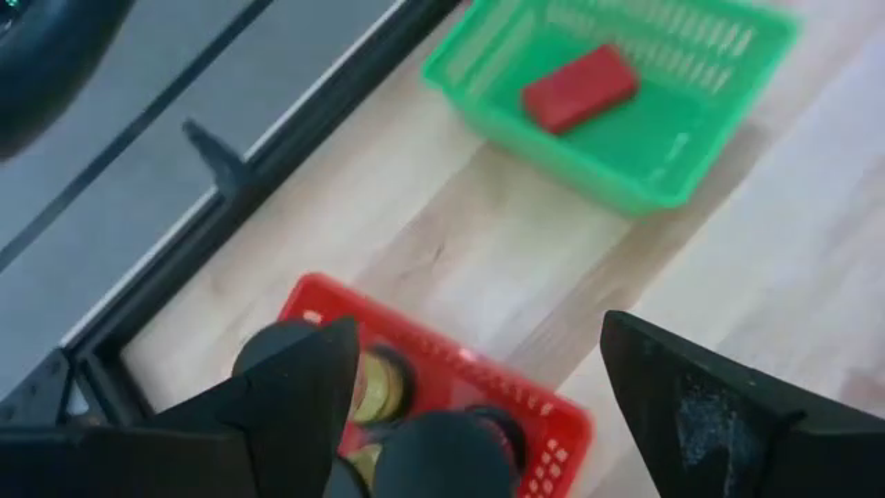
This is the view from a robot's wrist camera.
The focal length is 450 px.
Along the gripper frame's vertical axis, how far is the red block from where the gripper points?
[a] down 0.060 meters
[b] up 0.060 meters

b

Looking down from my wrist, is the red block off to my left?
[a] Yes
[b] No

b

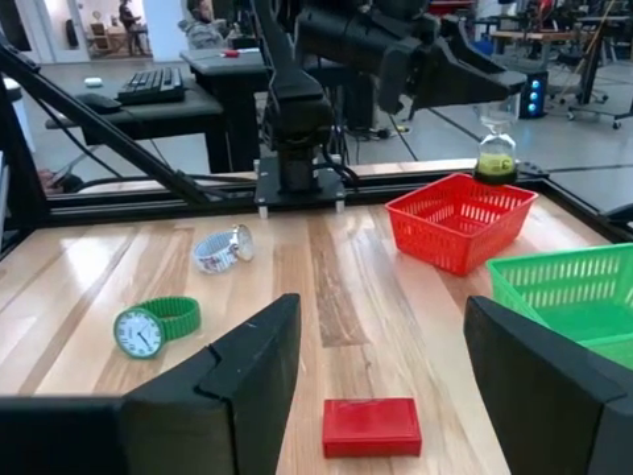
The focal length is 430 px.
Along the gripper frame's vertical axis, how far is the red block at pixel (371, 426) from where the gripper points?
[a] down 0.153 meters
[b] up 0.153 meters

a

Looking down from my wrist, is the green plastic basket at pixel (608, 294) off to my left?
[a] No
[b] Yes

a

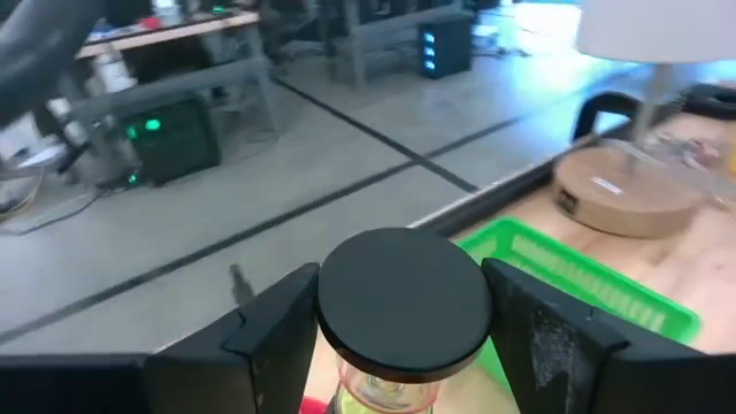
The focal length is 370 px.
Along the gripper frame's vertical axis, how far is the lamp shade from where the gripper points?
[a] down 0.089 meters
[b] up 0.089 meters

b

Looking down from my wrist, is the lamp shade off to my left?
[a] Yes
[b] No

b

